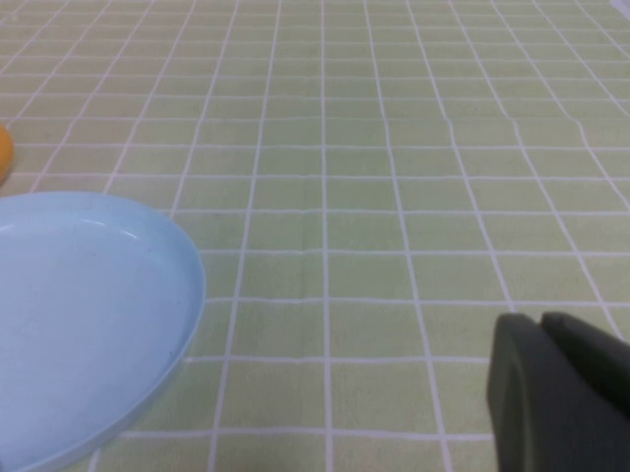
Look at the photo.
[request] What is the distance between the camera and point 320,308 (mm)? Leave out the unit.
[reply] 302
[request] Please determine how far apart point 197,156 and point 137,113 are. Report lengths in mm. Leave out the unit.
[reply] 78
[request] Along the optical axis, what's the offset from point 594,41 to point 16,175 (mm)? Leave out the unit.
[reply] -200
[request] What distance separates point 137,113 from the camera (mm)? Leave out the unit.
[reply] 448
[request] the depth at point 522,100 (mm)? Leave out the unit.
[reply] 483
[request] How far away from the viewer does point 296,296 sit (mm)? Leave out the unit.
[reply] 307
